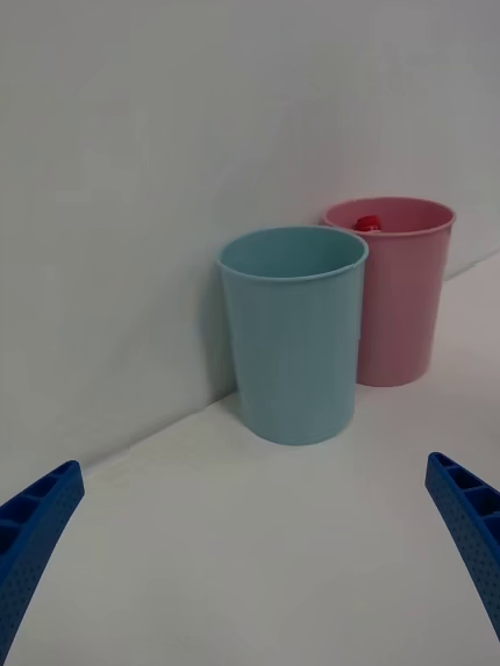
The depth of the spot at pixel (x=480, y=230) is 91.4 cm.
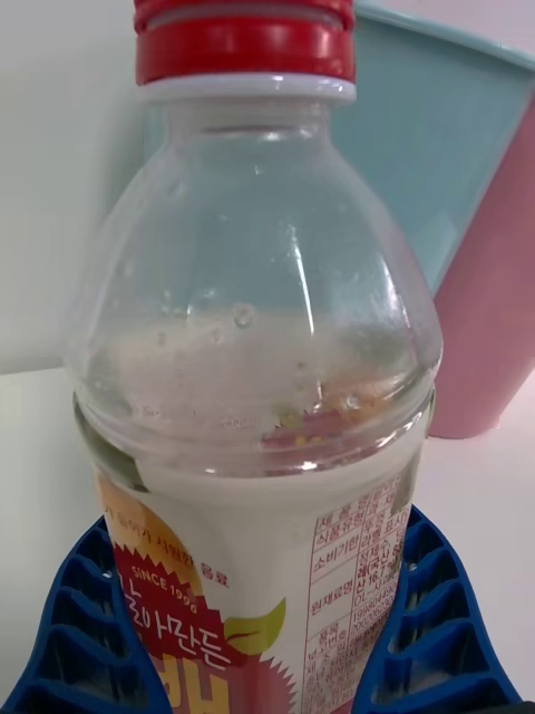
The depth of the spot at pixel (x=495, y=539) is 26.4 cm.
